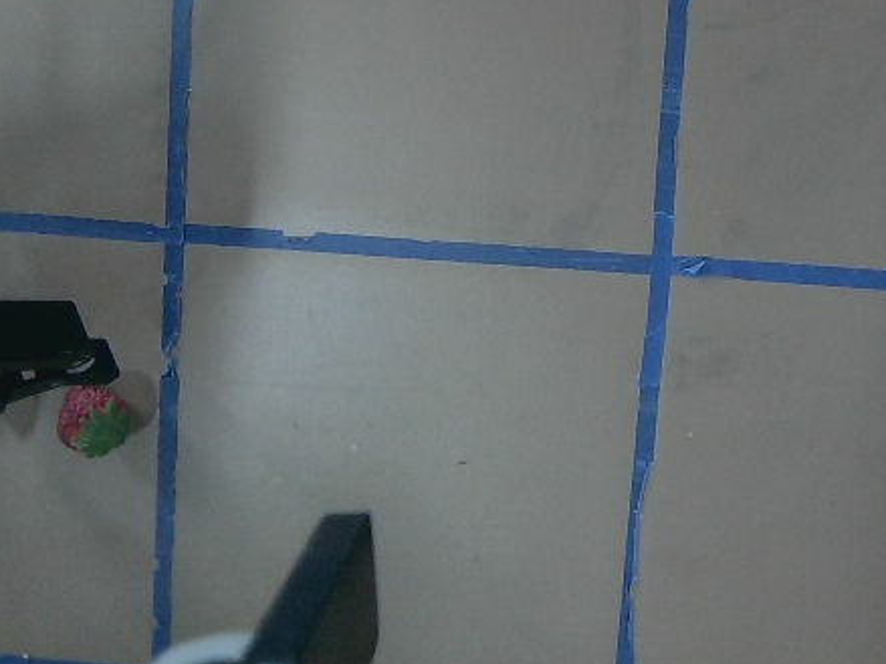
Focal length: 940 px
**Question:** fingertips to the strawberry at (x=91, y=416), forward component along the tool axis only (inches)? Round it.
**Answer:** 11 inches

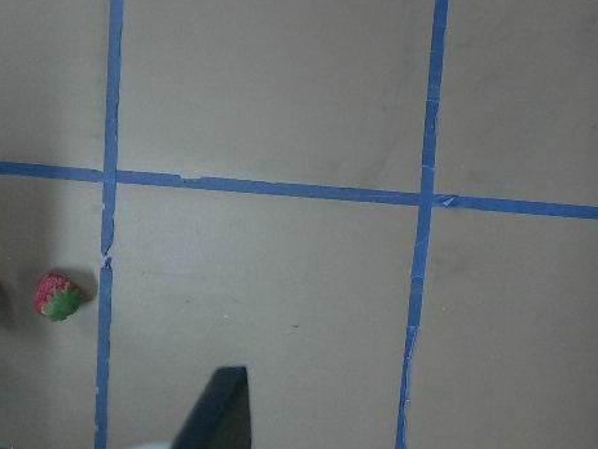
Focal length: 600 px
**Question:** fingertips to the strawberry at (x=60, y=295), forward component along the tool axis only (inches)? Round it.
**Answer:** 11 inches

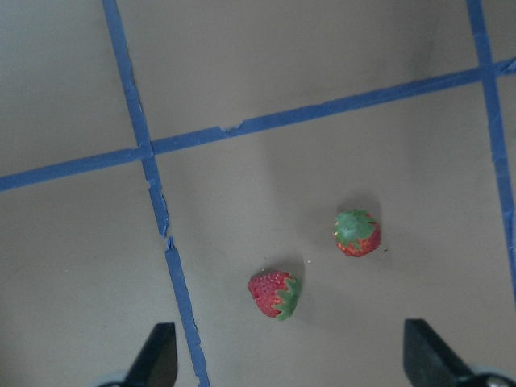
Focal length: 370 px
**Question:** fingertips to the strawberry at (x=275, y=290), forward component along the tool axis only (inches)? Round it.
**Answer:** 3 inches

